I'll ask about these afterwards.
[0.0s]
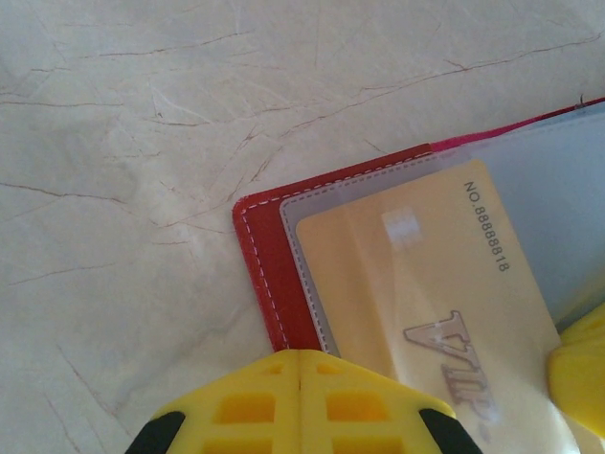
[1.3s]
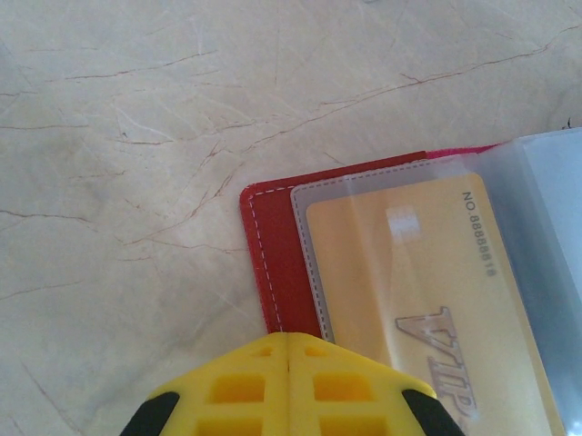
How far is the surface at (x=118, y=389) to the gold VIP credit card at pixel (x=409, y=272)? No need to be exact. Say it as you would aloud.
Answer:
eight centimetres
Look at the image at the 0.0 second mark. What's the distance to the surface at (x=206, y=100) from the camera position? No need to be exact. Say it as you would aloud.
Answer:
eleven centimetres
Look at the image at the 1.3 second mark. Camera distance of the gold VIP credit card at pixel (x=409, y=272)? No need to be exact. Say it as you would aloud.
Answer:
ten centimetres
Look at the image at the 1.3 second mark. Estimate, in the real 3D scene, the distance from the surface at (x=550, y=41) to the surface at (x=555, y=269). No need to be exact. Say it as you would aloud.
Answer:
nine centimetres
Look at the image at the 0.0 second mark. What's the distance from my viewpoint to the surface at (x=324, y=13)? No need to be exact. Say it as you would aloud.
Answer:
twelve centimetres
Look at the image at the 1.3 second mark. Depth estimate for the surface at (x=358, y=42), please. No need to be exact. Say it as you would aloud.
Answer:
twelve centimetres
